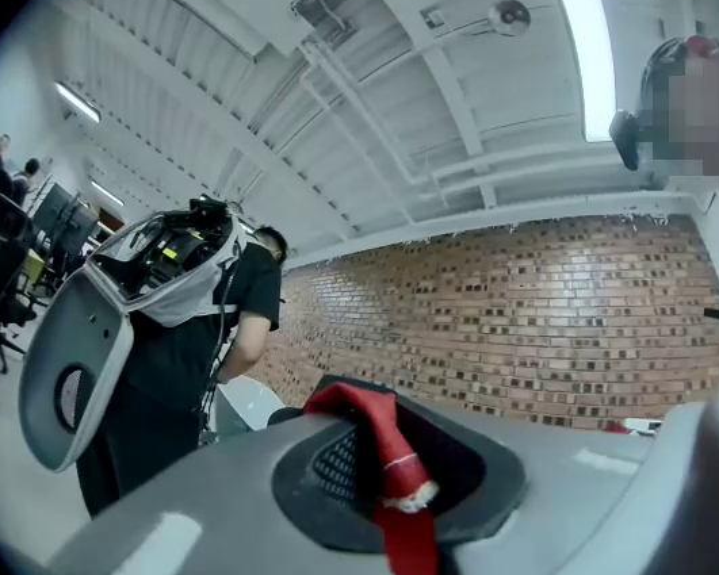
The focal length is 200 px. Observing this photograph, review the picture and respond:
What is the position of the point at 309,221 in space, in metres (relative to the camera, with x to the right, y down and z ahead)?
(-0.749, -0.983, 2.972)

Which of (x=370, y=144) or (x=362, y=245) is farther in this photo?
(x=362, y=245)

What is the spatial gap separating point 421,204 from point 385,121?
91.1 centimetres

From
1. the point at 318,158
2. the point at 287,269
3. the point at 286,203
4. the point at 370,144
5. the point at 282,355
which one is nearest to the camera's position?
the point at 370,144

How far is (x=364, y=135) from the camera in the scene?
1.54 metres

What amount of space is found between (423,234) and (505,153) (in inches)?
38.49

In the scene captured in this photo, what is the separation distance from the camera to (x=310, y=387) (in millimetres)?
1844

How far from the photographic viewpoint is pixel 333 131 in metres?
1.63

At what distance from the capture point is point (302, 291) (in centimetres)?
287.0

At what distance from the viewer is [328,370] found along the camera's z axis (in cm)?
180.9

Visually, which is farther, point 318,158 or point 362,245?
point 362,245

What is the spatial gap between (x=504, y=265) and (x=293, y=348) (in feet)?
7.56

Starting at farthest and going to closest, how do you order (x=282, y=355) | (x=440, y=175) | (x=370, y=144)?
(x=282, y=355)
(x=370, y=144)
(x=440, y=175)

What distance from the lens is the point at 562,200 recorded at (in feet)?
3.14

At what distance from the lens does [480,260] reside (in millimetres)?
1351

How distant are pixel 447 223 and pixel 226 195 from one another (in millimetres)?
3299

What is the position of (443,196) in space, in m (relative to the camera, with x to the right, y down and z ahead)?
(0.664, -0.748, 1.507)

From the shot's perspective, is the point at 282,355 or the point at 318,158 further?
the point at 282,355

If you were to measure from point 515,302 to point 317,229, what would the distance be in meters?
2.77

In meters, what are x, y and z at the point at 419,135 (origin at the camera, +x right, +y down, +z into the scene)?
(0.447, -1.237, 1.409)

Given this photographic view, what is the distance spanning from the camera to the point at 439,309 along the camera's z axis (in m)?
1.39

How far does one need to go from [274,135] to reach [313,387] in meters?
2.54

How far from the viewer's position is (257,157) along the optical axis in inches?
74.98
